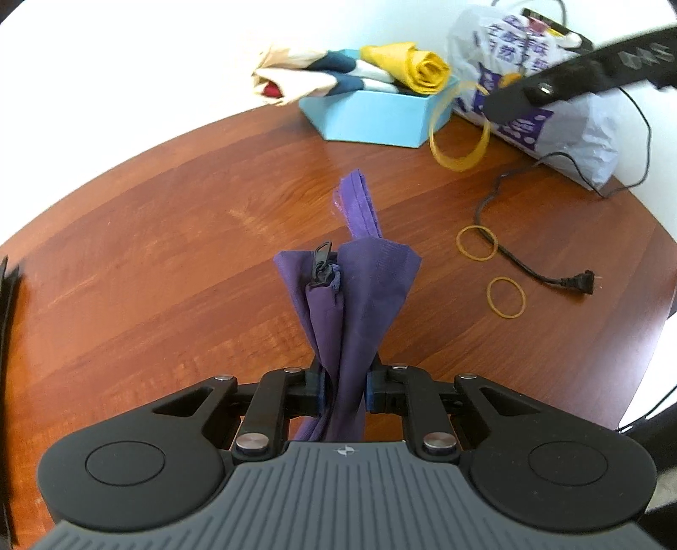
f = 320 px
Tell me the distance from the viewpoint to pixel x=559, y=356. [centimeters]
I'd say 25.5 centimeters.
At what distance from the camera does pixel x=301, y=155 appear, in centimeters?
It's about 39.8 centimeters away.
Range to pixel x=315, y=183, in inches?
Estimated at 14.4 inches.
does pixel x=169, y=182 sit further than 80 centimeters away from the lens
no
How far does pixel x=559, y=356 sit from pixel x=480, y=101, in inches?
approx 14.3 inches
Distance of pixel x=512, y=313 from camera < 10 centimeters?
no
